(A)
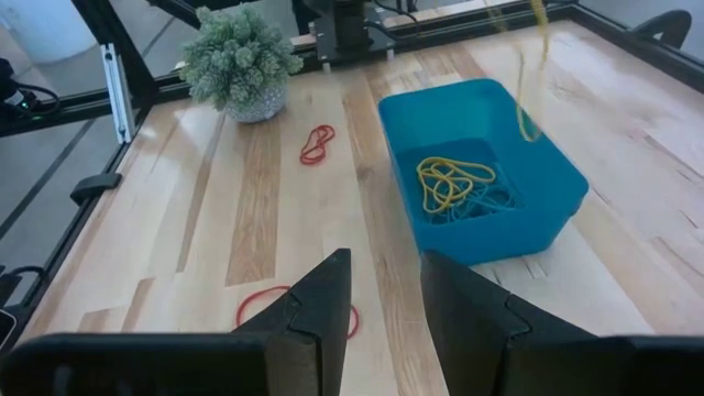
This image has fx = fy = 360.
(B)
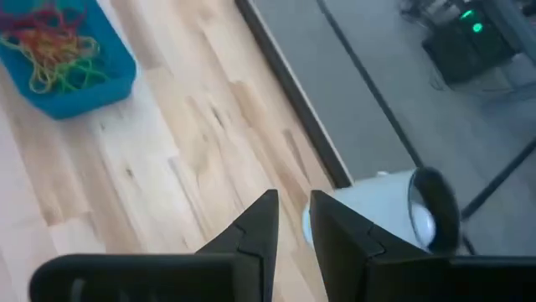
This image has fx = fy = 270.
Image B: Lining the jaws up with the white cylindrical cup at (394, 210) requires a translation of 0.127 m right and 0.109 m down.
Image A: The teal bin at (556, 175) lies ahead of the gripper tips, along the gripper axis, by 0.173 m.
